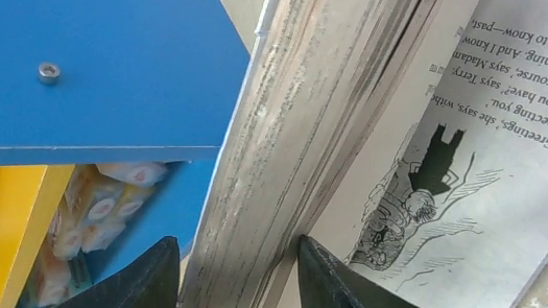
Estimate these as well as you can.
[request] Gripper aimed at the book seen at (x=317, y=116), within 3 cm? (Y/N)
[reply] N.
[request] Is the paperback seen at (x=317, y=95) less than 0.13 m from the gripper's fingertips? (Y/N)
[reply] Y.
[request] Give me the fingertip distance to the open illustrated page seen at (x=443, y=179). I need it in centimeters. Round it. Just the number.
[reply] 10
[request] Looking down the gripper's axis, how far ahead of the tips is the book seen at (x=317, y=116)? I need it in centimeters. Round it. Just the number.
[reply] 1
